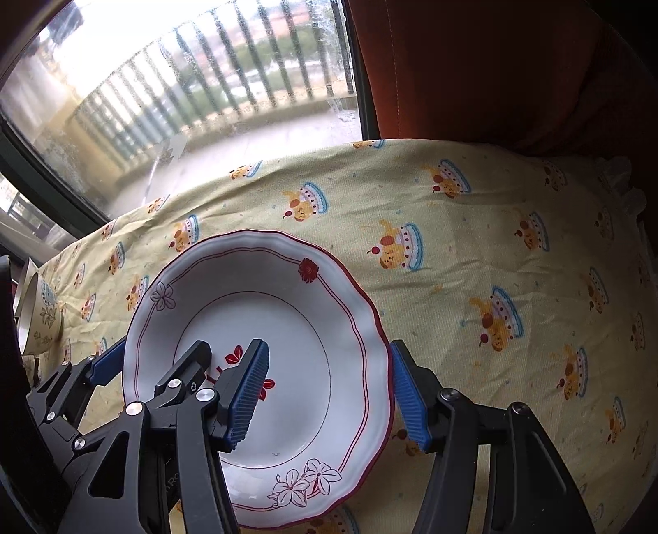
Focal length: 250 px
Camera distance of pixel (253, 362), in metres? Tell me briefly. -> The camera sees pixel (253, 362) at a depth of 0.100 m.
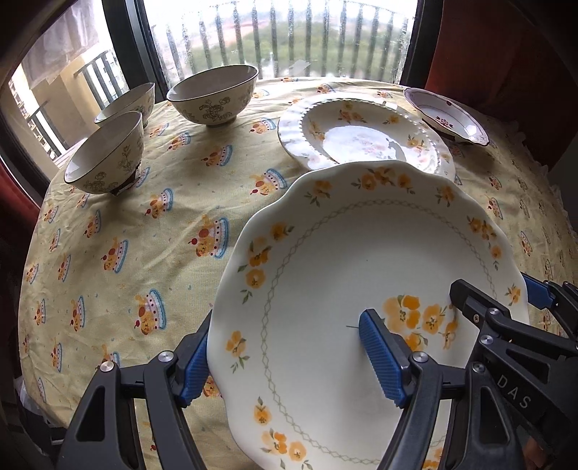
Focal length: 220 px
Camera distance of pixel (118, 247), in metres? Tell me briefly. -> The camera sees pixel (118, 247) at a depth of 0.186 m.
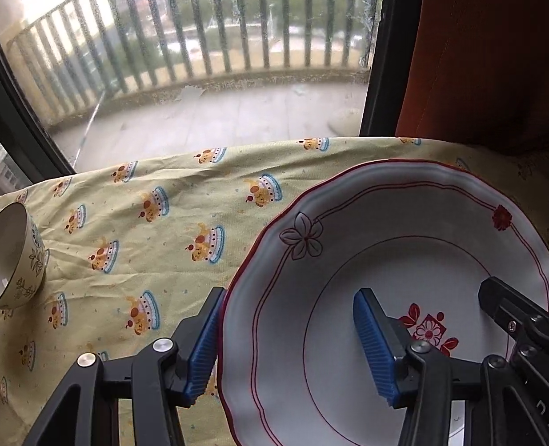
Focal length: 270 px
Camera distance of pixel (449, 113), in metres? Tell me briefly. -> The camera sees pixel (449, 113) at a depth of 0.280 m.
